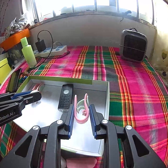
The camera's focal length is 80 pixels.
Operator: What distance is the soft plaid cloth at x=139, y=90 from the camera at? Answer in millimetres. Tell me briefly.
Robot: The depth is 185 mm.
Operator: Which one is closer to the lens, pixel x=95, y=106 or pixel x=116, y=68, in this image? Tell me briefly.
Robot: Pixel x=95, y=106 is the nearer one.
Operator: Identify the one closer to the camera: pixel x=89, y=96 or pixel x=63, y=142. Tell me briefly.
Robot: Pixel x=63, y=142 is nearer.
